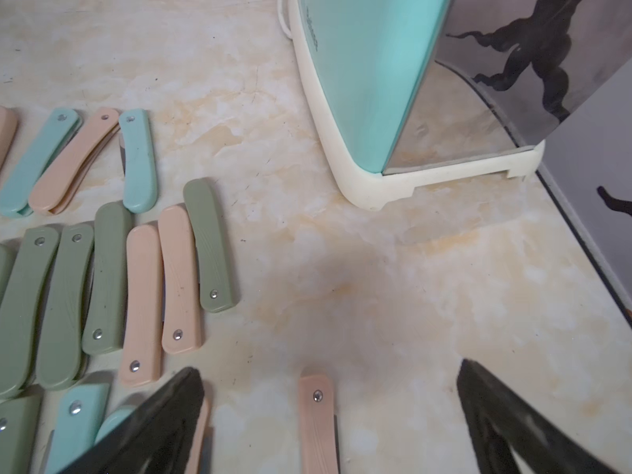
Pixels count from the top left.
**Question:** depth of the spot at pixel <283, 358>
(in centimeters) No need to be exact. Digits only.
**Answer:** 18

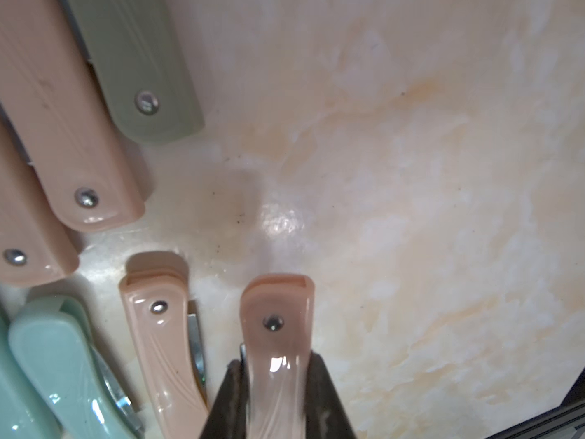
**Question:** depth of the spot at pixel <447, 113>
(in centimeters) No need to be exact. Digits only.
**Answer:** 11

